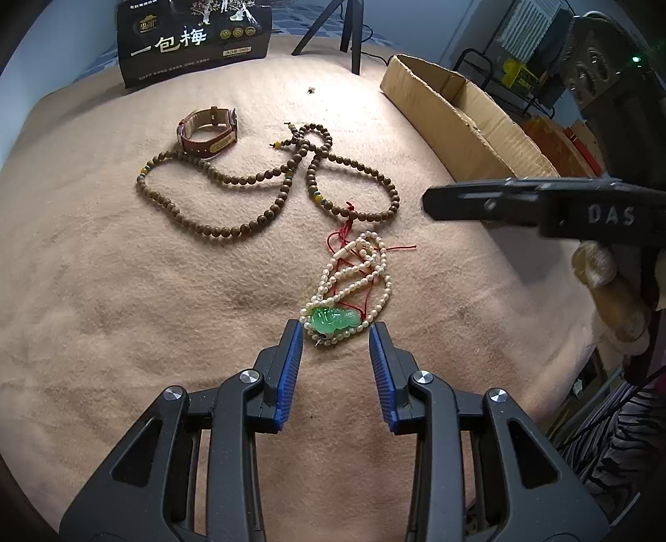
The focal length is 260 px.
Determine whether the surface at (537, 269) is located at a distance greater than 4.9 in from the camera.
Yes
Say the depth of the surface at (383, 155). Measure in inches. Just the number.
9.2
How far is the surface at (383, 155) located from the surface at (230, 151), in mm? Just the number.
144
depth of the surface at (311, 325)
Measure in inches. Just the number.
5.7
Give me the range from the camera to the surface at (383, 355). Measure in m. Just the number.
0.090
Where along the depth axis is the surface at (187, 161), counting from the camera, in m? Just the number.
0.178
